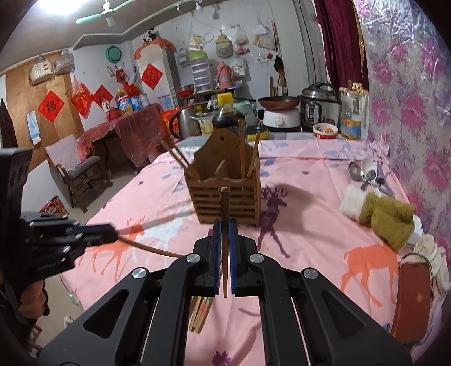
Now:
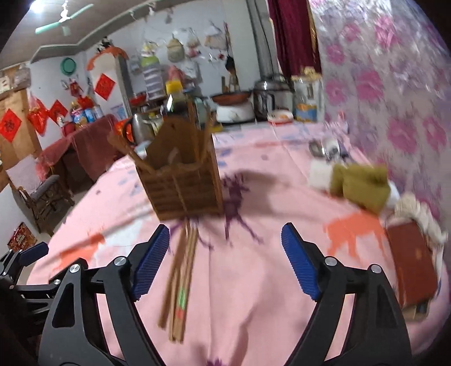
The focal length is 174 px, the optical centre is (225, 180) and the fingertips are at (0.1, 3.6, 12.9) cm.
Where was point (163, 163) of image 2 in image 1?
[210, 173]
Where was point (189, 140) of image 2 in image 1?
[237, 154]
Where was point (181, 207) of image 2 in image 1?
[221, 214]
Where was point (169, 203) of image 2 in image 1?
[211, 208]
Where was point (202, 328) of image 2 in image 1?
[219, 324]
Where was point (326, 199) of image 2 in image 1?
[354, 225]
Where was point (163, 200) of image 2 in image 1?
[206, 205]
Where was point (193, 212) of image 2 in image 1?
[232, 219]
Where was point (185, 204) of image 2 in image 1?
[225, 212]
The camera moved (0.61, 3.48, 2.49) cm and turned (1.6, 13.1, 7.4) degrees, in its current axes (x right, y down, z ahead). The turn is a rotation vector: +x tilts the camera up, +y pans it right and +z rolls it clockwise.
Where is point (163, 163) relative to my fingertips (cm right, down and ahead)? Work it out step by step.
In image 1: (210, 173)
Lens distortion: too large to triangulate
Estimated depth ~ 34.3 cm
Right of the camera ~ -12.9 cm
Down from the camera ~ -3.6 cm
Offset = (right, down, depth) - fingertips = (-12.9, -3.6, 34.3) - (0.1, 3.6, 12.9) = (-13.0, -7.2, 21.4) cm
Between the fingers? no
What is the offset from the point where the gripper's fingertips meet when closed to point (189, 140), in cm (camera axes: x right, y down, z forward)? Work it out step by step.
In image 1: (237, 154)
Lens distortion: small
Corrected for the turn = (237, 154) rotated by (-1.6, -13.1, -7.4) degrees = (194, 160)
Parallax in y = 160 - 140 = 20 px
Pixels from centre = 160 - 180 = -20 px
Depth = (focal length * move down - pixels from centre * move ahead) / parallax = (174 * 3.48 - (-20) * 2.49) / 20 = (605.52 - (-49.8)) / 20 = 655.32 / 20 = 32.8 cm
Right of the camera ~ -7.0 cm
Down from the camera ~ -7.9 cm
Offset = (right, down, depth) - fingertips = (-7.0, -7.9, 32.8) - (0.1, 3.6, 12.9) = (-7.1, -11.5, 19.9) cm
Between the fingers? no
